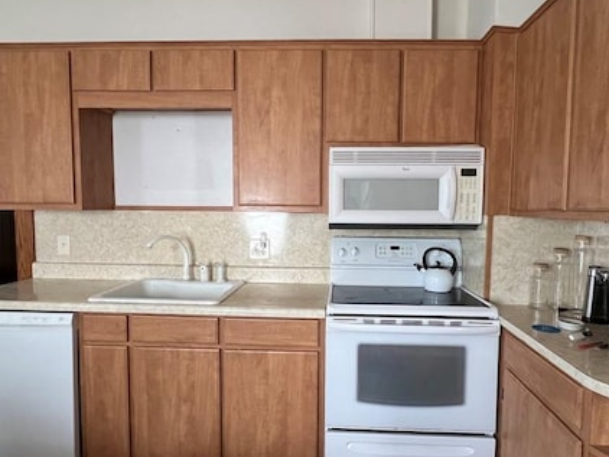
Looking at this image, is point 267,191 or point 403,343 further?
point 267,191

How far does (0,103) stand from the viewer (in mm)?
2496

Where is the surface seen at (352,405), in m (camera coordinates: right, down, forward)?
(0.23, 0.82, 2.07)

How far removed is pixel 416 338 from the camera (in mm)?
2016

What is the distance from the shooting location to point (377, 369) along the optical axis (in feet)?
6.73

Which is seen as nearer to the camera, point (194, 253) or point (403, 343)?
point (403, 343)

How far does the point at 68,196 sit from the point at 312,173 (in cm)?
134

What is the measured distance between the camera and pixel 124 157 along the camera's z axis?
283cm

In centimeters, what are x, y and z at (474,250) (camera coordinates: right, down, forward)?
(92, 12, 242)

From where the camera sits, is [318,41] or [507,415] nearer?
[507,415]

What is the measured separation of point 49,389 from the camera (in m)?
2.24

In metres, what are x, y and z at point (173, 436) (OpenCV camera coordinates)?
(-0.64, 1.02, 2.23)

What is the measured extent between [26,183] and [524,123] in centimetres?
258

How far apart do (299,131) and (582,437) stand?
1779 mm

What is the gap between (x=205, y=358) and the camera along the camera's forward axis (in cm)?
219

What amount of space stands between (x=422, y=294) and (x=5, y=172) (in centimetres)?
234

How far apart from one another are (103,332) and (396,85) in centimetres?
191

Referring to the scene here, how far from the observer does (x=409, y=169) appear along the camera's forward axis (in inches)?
88.3

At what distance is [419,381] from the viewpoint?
6.66 ft

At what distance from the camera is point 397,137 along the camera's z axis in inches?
91.8

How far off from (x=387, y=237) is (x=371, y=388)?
88cm

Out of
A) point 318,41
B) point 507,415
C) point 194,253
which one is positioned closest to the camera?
point 507,415

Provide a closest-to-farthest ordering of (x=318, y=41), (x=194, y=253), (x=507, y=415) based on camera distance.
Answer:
(x=507, y=415) → (x=318, y=41) → (x=194, y=253)
